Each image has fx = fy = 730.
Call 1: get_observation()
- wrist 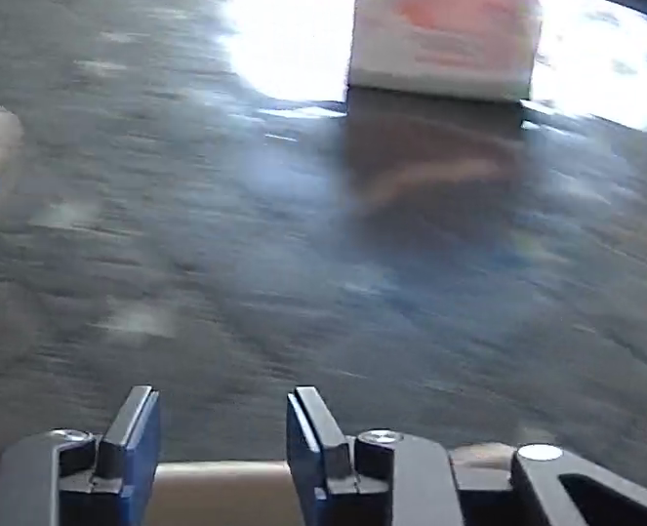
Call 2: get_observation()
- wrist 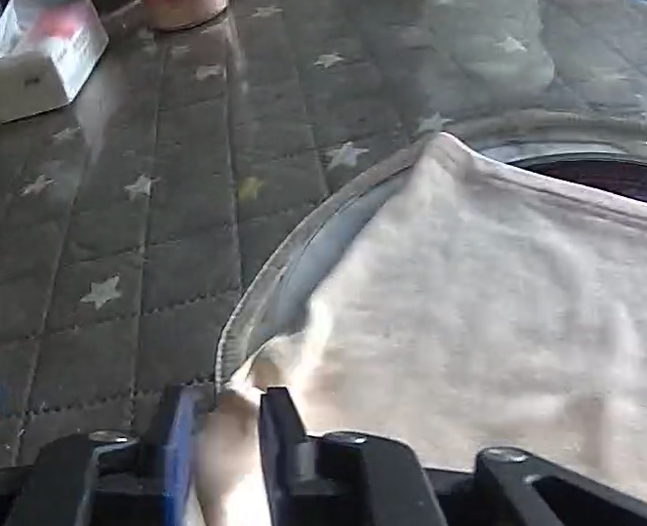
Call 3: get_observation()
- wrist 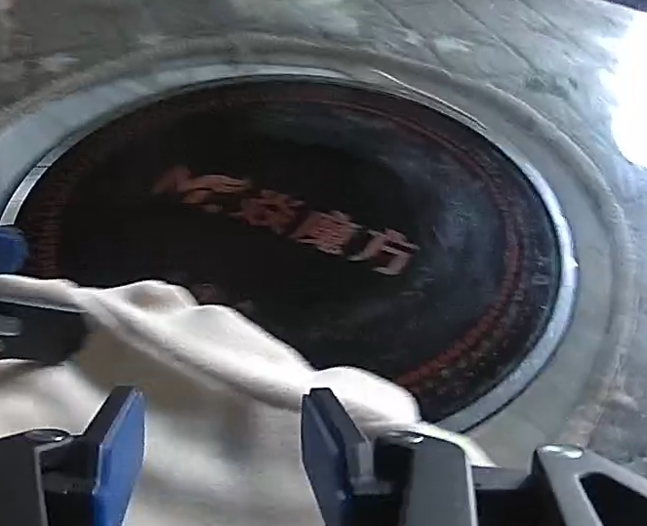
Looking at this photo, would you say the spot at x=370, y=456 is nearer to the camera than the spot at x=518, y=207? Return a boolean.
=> True
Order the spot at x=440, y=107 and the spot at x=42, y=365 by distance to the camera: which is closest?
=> The spot at x=42, y=365.
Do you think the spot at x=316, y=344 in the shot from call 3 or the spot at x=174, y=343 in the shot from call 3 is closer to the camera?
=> The spot at x=174, y=343 in the shot from call 3.
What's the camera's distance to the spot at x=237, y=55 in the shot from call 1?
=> 42.3 centimetres.
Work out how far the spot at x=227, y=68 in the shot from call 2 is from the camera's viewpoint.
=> 57.0 centimetres.
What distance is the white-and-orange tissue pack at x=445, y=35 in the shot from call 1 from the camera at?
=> 38.0 centimetres.
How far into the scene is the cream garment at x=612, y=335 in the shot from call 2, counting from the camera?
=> 29.8 centimetres.
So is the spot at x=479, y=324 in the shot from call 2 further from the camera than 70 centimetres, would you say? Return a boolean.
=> False
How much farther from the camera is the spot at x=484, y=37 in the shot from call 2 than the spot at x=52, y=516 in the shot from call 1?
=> 45.8 centimetres.
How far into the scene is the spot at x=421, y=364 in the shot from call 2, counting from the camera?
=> 30.8 centimetres.
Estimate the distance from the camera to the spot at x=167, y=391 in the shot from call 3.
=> 20.2 centimetres.
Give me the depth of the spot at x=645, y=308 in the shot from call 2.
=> 30.5 centimetres.
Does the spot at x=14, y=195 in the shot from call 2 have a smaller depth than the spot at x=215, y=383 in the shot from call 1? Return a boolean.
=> False
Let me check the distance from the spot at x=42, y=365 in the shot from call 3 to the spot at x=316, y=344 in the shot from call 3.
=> 9.3 centimetres.
